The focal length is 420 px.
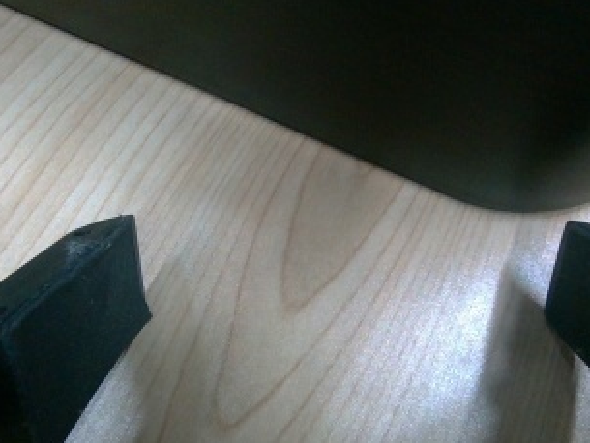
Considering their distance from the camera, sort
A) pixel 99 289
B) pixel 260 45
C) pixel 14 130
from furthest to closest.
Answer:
pixel 14 130 → pixel 260 45 → pixel 99 289

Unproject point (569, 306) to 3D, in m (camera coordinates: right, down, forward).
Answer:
(0.053, 0.016, 0.079)

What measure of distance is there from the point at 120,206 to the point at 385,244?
6.8 centimetres

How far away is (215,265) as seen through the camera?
10.1cm

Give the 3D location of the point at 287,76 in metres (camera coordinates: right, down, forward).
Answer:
(-0.002, -0.034, 0.098)

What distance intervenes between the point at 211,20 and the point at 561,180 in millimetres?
86

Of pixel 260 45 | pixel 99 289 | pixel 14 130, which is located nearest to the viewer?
pixel 99 289

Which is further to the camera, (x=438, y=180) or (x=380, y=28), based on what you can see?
(x=438, y=180)

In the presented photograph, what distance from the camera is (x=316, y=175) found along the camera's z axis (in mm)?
111

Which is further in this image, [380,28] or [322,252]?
[322,252]

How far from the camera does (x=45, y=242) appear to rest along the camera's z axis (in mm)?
104

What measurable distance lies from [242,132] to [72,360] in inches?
2.85

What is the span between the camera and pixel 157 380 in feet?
0.296

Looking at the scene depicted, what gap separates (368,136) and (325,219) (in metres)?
0.023

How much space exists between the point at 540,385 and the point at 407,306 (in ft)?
0.106

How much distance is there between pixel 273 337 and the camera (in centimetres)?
9.4

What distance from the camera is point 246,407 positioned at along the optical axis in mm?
88

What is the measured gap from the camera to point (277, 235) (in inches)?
4.09

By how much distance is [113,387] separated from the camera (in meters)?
0.090

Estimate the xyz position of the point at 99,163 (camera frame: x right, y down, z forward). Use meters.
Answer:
(-0.052, -0.016, 0.113)

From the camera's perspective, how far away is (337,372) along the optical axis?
90 mm
